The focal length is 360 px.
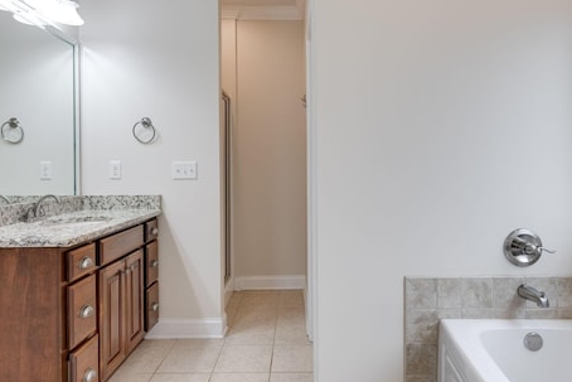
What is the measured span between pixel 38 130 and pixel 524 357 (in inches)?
108

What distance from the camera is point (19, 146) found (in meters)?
2.05

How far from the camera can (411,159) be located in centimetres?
156

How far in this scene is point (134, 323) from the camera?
2235mm

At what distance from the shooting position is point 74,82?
242 cm

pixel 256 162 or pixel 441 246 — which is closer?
pixel 441 246

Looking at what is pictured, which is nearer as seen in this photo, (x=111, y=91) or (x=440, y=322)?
(x=440, y=322)

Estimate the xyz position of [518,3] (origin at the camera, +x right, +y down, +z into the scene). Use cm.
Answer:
(103, -83, 148)

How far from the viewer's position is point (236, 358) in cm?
228

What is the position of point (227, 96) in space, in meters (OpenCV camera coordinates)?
(-0.51, -0.84, 3.16)

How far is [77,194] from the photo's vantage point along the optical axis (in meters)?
2.47

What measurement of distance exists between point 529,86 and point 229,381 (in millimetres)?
2081

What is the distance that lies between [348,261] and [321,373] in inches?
20.1

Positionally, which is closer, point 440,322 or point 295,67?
point 440,322

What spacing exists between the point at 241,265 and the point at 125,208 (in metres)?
1.28

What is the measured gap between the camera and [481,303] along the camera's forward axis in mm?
1581

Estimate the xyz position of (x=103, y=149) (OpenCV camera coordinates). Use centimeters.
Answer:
(-122, -29, 249)

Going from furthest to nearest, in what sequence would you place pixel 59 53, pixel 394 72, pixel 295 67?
pixel 295 67 > pixel 59 53 > pixel 394 72

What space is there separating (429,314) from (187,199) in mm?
1655

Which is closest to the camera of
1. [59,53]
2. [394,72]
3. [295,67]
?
[394,72]

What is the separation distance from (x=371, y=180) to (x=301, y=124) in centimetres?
184

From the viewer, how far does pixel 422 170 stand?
5.12 feet

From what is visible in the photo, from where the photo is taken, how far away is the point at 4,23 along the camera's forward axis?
190 cm
